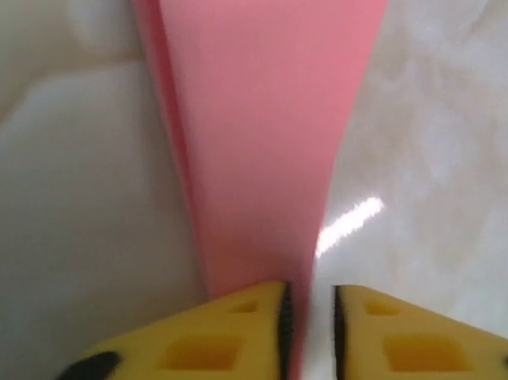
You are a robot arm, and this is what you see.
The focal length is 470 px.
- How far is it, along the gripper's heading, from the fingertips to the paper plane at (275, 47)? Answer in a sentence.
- Along the gripper's pointing direction, the paper plane at (275, 47) lies ahead of the fingertips by 1.9 cm.
